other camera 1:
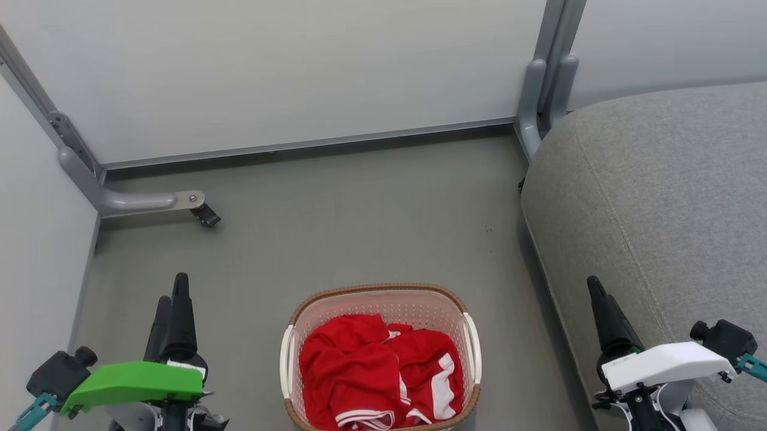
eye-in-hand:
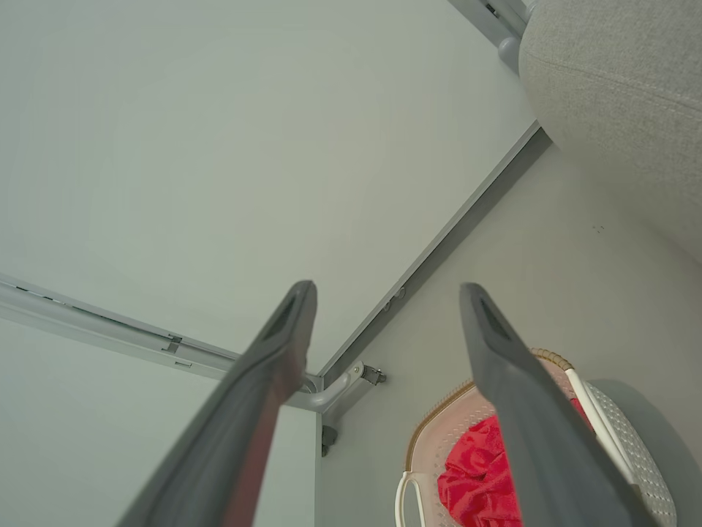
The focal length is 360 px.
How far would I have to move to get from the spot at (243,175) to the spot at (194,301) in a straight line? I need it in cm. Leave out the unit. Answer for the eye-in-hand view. 36.6
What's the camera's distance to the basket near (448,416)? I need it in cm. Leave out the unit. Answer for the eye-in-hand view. 50.6
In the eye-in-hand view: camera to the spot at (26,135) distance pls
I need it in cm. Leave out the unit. 66.0
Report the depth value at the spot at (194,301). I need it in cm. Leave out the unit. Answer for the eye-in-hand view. 91.0
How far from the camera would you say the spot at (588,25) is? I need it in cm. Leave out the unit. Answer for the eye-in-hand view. 26.9
